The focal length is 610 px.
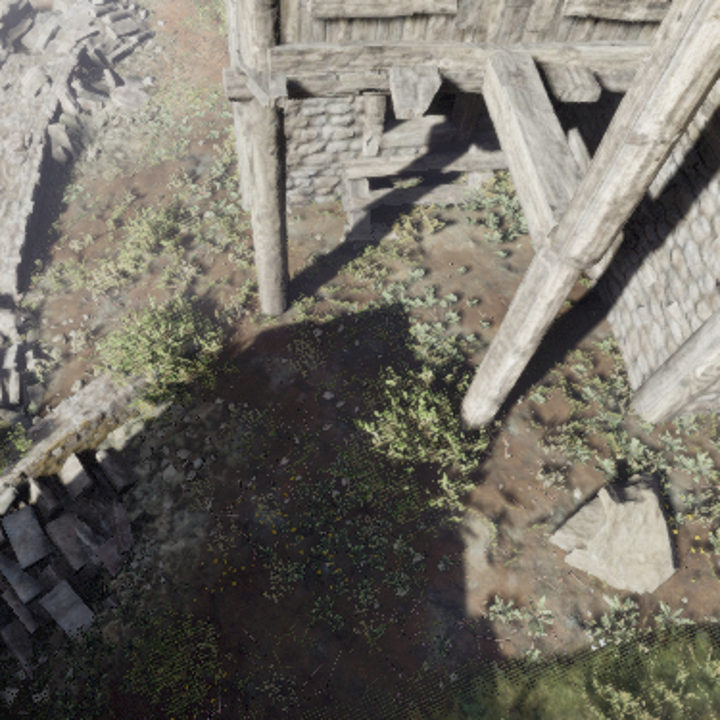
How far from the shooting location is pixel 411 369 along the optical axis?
8645mm

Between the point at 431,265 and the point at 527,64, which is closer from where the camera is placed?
the point at 527,64

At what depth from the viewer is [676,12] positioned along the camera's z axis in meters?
3.31

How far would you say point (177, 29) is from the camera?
14812 mm

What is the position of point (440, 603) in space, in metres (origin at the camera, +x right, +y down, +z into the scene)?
(0.92, 2.74, 7.19)

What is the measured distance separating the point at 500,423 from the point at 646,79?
5.01 meters

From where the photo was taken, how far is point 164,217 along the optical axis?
36.2 ft

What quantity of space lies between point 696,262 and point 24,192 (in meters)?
11.2

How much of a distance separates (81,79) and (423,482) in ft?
39.8

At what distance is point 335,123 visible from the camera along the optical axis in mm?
9235

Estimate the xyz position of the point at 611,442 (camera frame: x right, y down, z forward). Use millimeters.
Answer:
(3173, 1012, 7841)

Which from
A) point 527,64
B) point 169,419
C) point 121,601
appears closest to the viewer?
point 527,64

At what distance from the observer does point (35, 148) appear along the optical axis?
38.8ft

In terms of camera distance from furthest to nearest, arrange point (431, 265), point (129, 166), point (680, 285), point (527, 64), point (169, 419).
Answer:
point (129, 166) > point (431, 265) > point (169, 419) > point (680, 285) > point (527, 64)

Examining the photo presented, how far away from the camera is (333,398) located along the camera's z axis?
8.50 meters

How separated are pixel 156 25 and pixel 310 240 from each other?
29.8ft

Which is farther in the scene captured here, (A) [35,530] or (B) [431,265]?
(B) [431,265]

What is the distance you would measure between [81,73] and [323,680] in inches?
524

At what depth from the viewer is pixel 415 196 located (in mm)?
10004

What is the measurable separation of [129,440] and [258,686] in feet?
12.1

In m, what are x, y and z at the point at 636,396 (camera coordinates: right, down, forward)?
(3.57, 0.44, 7.98)

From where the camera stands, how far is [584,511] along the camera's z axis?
23.6 feet

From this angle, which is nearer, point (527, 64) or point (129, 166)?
point (527, 64)
